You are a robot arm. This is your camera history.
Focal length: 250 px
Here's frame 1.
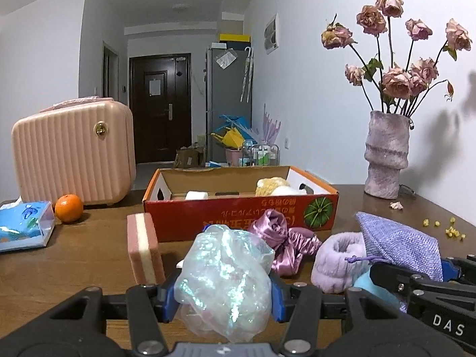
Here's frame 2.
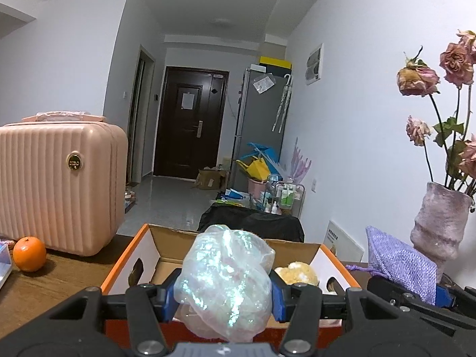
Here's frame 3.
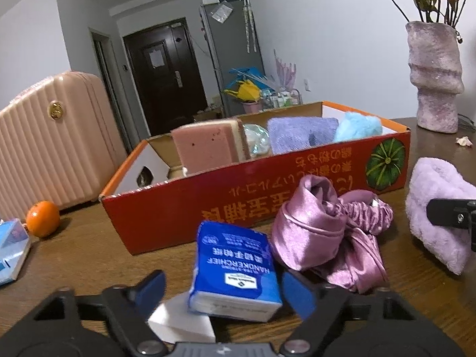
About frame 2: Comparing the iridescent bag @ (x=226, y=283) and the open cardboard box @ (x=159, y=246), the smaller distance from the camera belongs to the iridescent bag.
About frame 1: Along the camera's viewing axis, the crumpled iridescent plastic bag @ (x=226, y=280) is 113 mm out.
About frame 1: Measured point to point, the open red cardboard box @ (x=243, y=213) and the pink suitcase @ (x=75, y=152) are 384 mm apart.
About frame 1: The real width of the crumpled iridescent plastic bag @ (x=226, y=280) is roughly 44 mm.
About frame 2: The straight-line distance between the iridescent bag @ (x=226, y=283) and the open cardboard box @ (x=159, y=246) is 351 mm.
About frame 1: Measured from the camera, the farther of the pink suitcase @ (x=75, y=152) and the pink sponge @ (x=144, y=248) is the pink suitcase.
